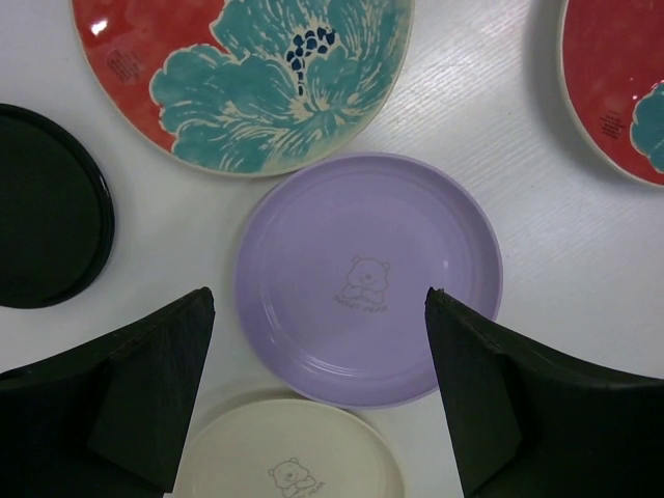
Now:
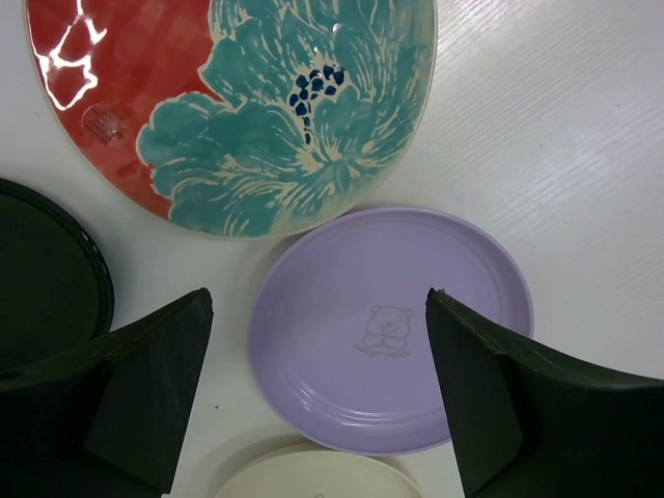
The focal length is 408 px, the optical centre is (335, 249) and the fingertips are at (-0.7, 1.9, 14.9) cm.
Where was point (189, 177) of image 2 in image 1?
[193, 118]
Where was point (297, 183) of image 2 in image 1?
[288, 129]
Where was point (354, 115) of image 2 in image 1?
[342, 71]
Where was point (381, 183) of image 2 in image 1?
[362, 129]
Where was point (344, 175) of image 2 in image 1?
[331, 123]
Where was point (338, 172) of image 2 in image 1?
[325, 120]
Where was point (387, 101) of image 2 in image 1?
[371, 58]
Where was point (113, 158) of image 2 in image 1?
[129, 95]
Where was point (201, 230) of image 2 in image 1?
[199, 164]
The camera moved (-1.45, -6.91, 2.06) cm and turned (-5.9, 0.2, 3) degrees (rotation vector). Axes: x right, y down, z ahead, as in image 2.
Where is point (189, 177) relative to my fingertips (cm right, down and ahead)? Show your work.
Match in image 1: (193, 118)
Lens distortion: small
Corrected for the turn = (193, 118) rotated by (5.9, -0.2, -3) degrees = (178, 78)
Disparity in y = 78 - 177 = -99 px
Pixels from centre = 78 - 249 = -171 px
Depth = (focal length * move down - pixels from centre * move ahead) / disparity = (408 * (-6.91) - (-171) * 2.06) / (-99) = (-2819.28 - (-352.26)) / (-99) = -2467.02 / (-99) = 24.9 cm
Right of the camera = (x - centre x) * depth / focal length = (189 - 335) * 24.9 / 408 = -8.9 cm
Down from the camera = (y - centre y) * depth / focal length = (177 - 249) * 24.9 / 408 = -4.4 cm
From the fingertips = (right, down, depth) - fingertips = (-8.9, -4.4, 24.9) - (-0.7, 1.9, 14.9) = (-8.2, -6.3, 10.0) cm
Would closing now pinch that exact spot? no
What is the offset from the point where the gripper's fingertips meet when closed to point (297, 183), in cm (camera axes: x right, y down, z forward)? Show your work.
Match in image 1: (288, 129)
Lens distortion: small
Corrected for the turn = (288, 129) rotated by (5.9, -0.2, -3) degrees = (277, 85)
Disparity in y = 85 - 183 = -98 px
Pixels from centre = 85 - 249 = -164 px
Depth = (focal length * move down - pixels from centre * move ahead) / disparity = (408 * (-6.91) - (-164) * 2.06) / (-98) = (-2819.28 - (-337.84)) / (-98) = -2481.44 / (-98) = 25.3 cm
Right of the camera = (x - centre x) * depth / focal length = (297 - 335) * 25.3 / 408 = -2.4 cm
Down from the camera = (y - centre y) * depth / focal length = (183 - 249) * 25.3 / 408 = -4.1 cm
From the fingertips = (right, down, depth) - fingertips = (-2.4, -4.1, 25.3) - (-0.7, 1.9, 14.9) = (-1.7, -6.0, 10.4) cm
Would closing now pinch that exact spot? no
